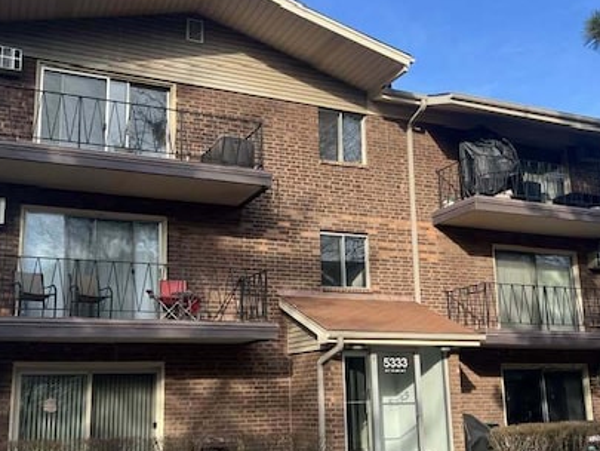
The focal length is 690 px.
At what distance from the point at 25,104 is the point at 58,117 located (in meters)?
0.59

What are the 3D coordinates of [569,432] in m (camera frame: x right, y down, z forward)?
(5.31, 4.08, 13.59)

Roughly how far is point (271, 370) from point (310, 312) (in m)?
1.47

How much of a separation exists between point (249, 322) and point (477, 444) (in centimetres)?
489

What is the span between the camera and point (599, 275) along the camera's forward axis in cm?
1691

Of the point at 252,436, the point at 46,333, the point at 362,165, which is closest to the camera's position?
the point at 46,333

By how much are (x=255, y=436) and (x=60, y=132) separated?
21.3 feet

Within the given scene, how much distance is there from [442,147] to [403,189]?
1.53 m

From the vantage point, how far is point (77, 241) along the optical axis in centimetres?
1208

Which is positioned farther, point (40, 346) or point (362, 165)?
point (362, 165)

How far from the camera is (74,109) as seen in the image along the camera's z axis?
493 inches

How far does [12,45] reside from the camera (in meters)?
12.1

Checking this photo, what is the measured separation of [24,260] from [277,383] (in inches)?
199

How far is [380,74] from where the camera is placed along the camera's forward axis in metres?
14.7

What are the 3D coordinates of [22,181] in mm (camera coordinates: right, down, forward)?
(-4685, -737, 11570)

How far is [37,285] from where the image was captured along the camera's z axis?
1119cm

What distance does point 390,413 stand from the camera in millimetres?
12917

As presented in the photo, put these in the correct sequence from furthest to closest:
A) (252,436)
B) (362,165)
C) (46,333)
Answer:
(362,165) → (252,436) → (46,333)

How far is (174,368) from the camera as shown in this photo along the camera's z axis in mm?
12158

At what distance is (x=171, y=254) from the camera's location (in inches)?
496

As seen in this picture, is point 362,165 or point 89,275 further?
point 362,165

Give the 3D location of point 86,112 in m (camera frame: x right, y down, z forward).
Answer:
(-3.91, -2.07, 12.59)

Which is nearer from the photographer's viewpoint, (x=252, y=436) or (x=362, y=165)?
(x=252, y=436)
